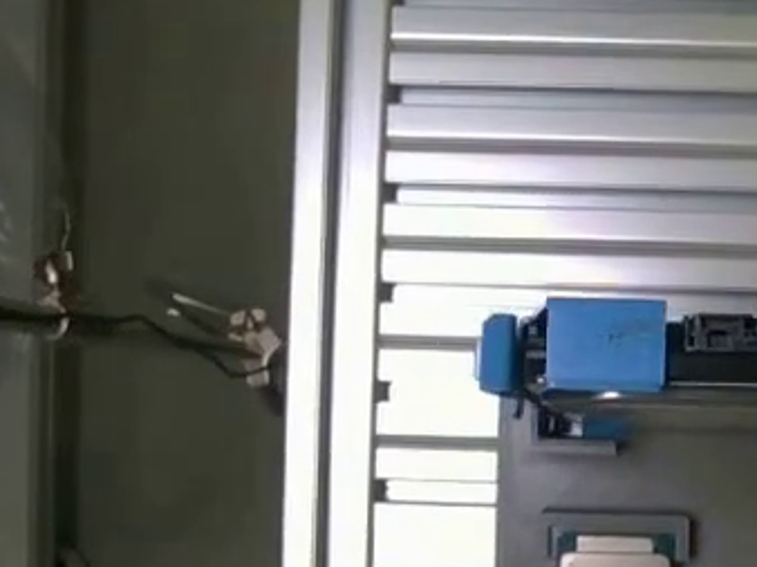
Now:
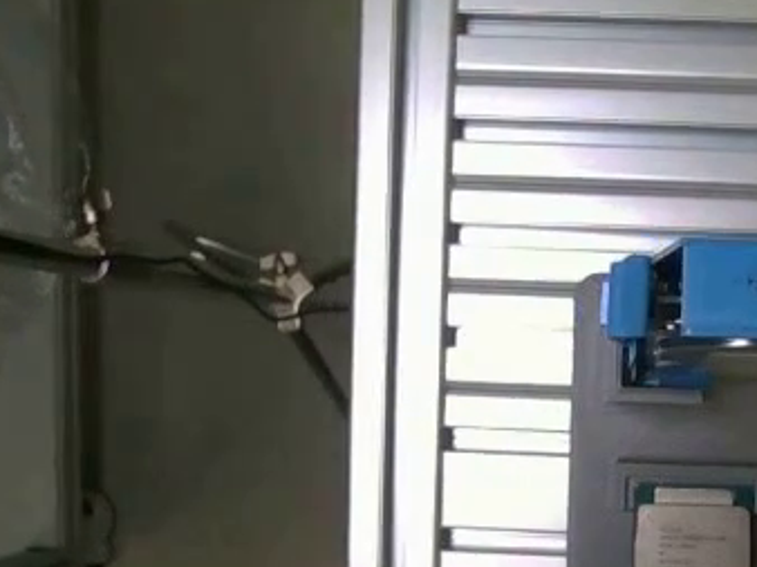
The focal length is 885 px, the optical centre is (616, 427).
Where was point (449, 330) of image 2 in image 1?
[381, 385]
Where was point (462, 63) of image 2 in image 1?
[394, 131]
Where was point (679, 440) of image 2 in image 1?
[603, 489]
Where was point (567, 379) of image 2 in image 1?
[494, 431]
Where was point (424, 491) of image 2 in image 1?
[356, 542]
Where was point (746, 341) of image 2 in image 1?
[617, 393]
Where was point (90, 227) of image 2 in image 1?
[53, 287]
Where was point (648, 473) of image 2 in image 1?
[570, 522]
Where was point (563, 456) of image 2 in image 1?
[491, 506]
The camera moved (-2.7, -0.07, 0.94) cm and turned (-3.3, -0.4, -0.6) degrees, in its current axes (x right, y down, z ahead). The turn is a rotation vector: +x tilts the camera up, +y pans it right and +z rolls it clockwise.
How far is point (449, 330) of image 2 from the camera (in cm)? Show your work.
Match in image 1: (381, 385)
Lens distortion: small
With the camera's turn undone = (381, 385) rotated by (3.3, 0.4, 0.6) degrees = (387, 331)
Disparity in x = 387 - 449 = -62 px
Pixels from centre = 387 - 616 = -229 px
Depth = (focal length * move right - pixels from centre * move ahead) / disparity = (885 * (-2.7) - (-229) * 0.94) / (-62) = (-2389.5 - (-215.26)) / (-62) = -2174.24 / (-62) = 35.1 cm
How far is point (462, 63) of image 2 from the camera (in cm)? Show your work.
Match in image 1: (394, 131)
Lens distortion: small
With the camera's turn undone = (394, 131) rotated by (3.3, 0.4, 0.6) degrees = (399, 71)
Disparity in x = 399 - 462 = -63 px
Pixels from centre = 399 - 616 = -217 px
Depth = (focal length * move right - pixels from centre * move ahead) / disparity = (885 * (-2.7) - (-217) * 0.94) / (-63) = (-2389.5 - (-203.98)) / (-63) = -2185.52 / (-63) = 34.7 cm
